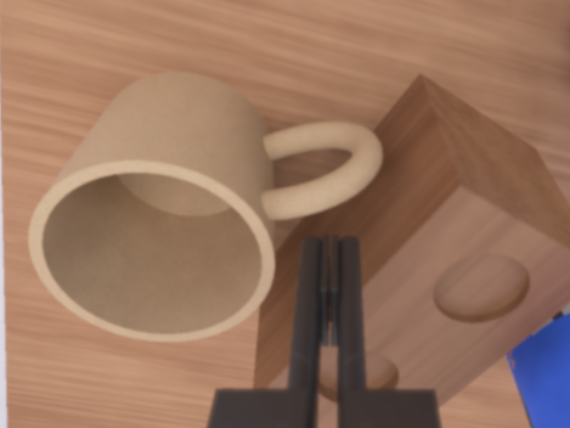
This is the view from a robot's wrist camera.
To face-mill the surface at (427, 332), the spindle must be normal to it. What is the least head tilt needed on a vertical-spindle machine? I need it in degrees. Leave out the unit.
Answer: 0
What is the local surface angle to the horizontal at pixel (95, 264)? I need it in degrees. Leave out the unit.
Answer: 87
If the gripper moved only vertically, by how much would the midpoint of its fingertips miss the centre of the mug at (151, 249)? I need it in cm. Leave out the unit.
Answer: 5.9
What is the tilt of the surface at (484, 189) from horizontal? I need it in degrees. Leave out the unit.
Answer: 90
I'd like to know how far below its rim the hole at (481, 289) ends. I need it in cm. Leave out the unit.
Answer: 0.3
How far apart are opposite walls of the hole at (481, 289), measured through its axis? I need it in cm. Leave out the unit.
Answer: 3.0
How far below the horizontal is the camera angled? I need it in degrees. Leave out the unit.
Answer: 52
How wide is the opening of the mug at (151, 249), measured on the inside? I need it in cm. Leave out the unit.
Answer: 6.7
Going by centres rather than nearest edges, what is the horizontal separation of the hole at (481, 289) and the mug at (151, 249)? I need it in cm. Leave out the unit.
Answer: 10.3
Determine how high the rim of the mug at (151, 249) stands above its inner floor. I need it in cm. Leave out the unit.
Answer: 6.2
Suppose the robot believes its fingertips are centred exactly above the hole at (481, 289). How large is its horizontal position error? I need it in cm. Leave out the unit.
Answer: 5.6
